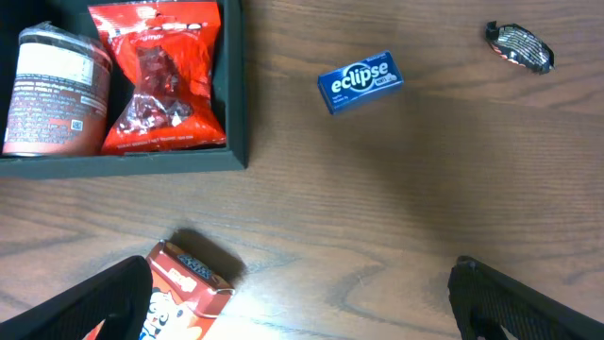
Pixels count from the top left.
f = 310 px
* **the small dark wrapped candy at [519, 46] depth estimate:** 315 millimetres
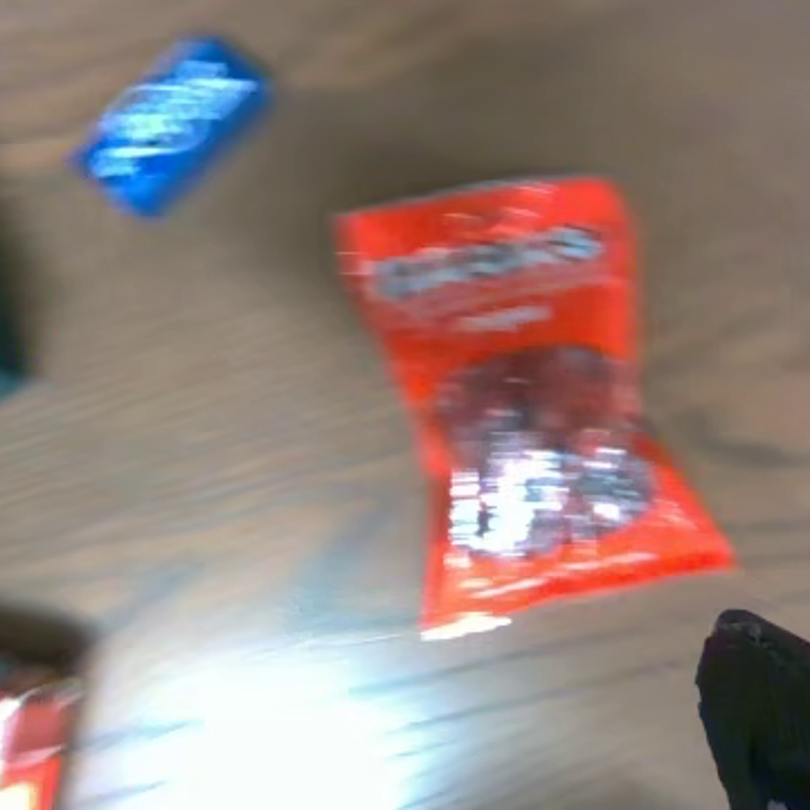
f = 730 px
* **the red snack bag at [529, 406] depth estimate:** 261 millimetres
